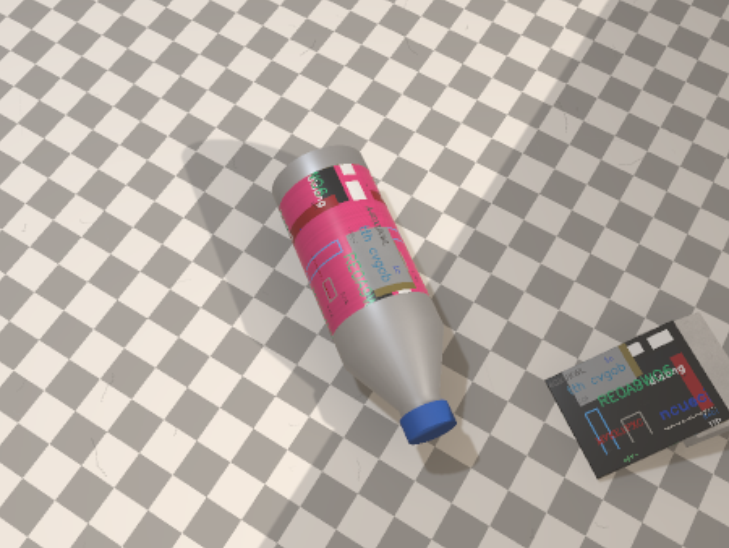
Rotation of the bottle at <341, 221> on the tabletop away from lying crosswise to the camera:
68 deg
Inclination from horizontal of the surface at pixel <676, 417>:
18 deg
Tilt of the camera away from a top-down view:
28 deg
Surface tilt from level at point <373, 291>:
10 deg
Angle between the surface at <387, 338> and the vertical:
59 deg
